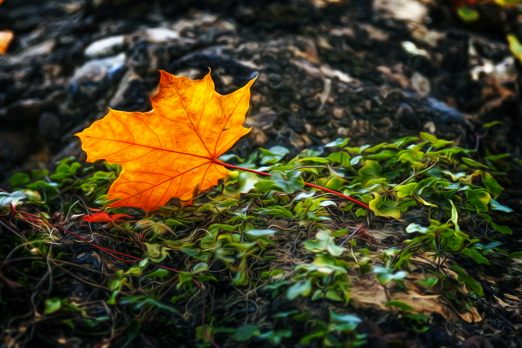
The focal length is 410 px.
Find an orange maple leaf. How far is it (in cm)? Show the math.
Location: (169, 141)
Opposite edges: (109, 188), (249, 97)
Size in the image = √((249 - 109)² + (188 - 97)²) = 167 px
Physical size ≈ 9.3 cm
Depth = focal length × physical size / size in the image = 410 × 9.3 / 167 = 22.8 cm
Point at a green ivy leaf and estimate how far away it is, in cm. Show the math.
Location: (324, 244)
Opposite edges: (305, 240), (345, 249)
Size in the image = √((345 - 305)² + (249 - 240)²) = 41 px
Physical size ≈ 1.9 cm
Depth = focal length × physical size / size in the image = 410 × 1.9 / 41 = 19.0 cm
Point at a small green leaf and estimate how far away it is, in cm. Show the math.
Location: (282, 182)
Opposite edges: (253, 185), (303, 180)
Size in the image = √((303 - 253)² + (185 - 180)²) = 50 px
Physical size ≈ 2.6 cm
Depth = focal length × physical size / size in the image = 410 × 2.6 / 50 = 21.3 cm
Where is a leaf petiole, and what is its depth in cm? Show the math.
Location: (307, 184)
Opposite edges: (215, 160), (371, 211)
Size in the image = √((371 - 215)² + (211 - 160)²) = 164 px
Physical size ≈ 9.2 cm
Depth = focal length × physical size / size in the image = 410 × 9.2 / 164 = 23.0 cm
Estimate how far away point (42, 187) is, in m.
0.28
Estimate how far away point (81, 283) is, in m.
0.19
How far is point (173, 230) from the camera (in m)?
0.24
